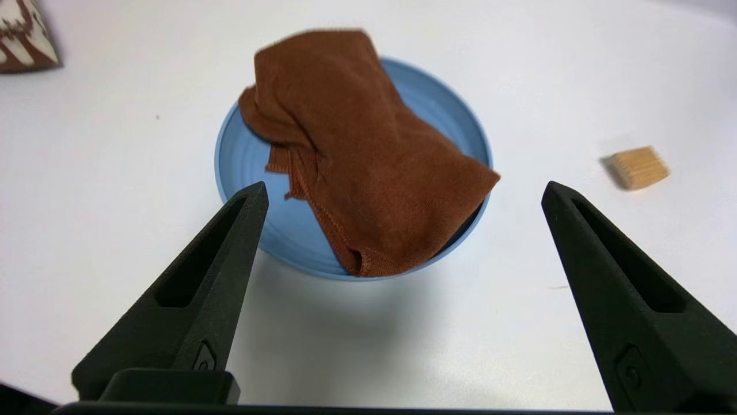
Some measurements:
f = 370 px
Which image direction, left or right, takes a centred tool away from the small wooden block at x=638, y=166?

Left.

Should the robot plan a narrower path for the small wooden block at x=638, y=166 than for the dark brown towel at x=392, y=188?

Yes.

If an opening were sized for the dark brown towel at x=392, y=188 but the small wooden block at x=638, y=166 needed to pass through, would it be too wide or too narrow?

Too wide.

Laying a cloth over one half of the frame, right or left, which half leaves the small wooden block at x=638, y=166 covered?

Right.

